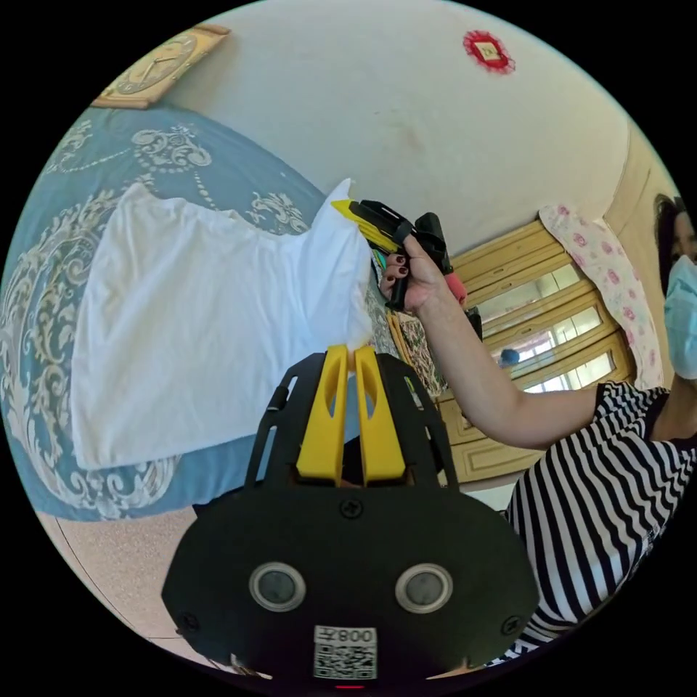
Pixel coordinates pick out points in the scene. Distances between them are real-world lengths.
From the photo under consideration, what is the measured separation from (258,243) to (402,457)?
42.4cm

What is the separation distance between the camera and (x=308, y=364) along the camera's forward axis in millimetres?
105

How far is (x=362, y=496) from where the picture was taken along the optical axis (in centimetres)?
4.9

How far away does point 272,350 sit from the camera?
11.55 inches

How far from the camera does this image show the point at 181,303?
197 millimetres

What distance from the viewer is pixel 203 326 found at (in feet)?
0.710

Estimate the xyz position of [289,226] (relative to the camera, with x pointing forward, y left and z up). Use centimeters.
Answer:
(46.5, 16.4, 33.9)

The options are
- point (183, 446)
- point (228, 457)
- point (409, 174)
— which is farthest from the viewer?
point (409, 174)

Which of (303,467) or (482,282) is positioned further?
(482,282)

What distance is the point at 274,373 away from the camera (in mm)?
280

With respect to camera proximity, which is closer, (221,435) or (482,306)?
(221,435)

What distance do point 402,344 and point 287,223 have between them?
21.81 inches

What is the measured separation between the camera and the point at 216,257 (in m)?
0.256

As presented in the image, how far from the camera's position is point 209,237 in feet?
0.823

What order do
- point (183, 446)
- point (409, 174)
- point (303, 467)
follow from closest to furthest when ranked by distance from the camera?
point (303, 467) → point (183, 446) → point (409, 174)

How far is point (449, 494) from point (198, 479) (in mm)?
233

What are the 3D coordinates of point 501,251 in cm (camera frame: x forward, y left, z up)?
(121.4, -118.3, 79.9)

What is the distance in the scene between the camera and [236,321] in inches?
10.21

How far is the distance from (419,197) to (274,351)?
3.744ft

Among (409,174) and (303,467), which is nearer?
(303,467)

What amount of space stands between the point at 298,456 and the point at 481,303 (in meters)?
1.677

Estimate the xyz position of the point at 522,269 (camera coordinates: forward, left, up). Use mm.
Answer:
(1120, -1291, 628)

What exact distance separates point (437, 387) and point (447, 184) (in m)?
1.081
